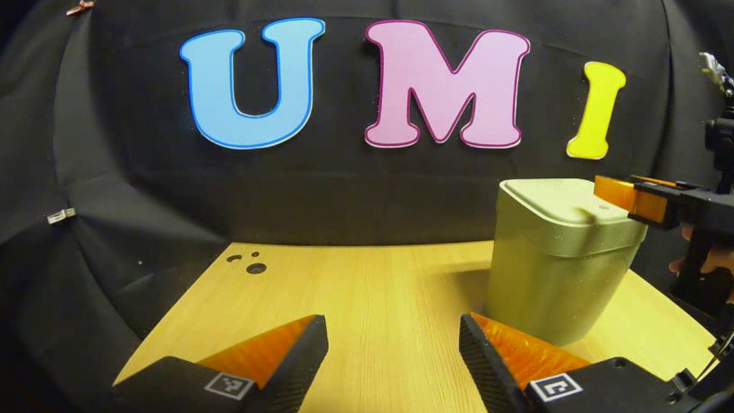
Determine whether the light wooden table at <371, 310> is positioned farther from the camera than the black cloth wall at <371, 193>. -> No.
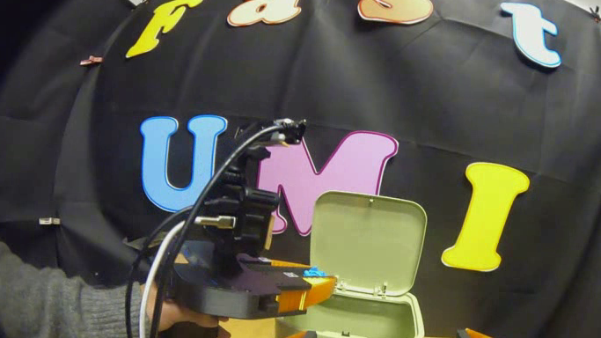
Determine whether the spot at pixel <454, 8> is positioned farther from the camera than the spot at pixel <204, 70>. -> No.
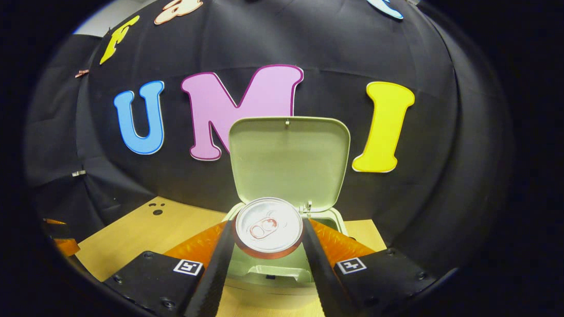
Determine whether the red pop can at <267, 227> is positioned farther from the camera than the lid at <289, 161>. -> No.
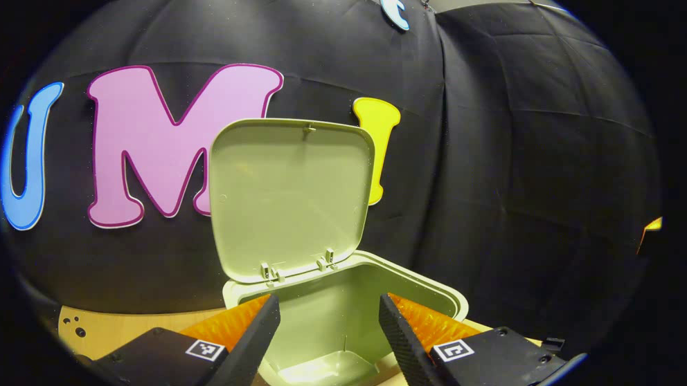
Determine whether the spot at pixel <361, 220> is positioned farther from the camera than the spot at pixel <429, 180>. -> No.
